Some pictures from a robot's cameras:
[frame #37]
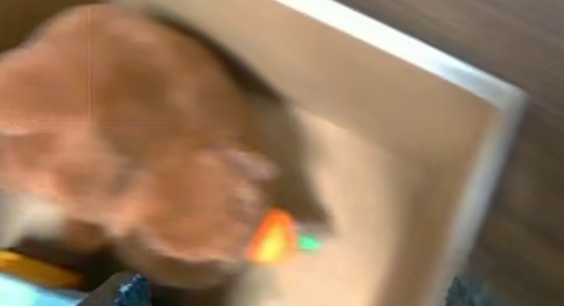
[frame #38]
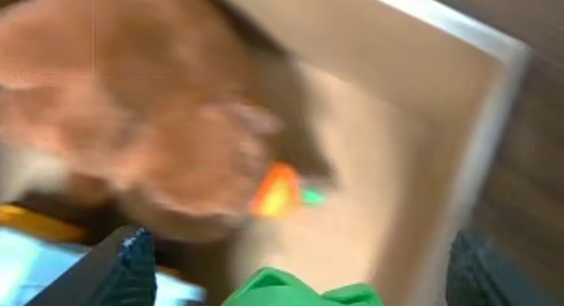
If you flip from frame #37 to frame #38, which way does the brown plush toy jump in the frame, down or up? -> up
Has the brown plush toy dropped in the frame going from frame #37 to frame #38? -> no
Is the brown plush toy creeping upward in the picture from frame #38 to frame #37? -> no
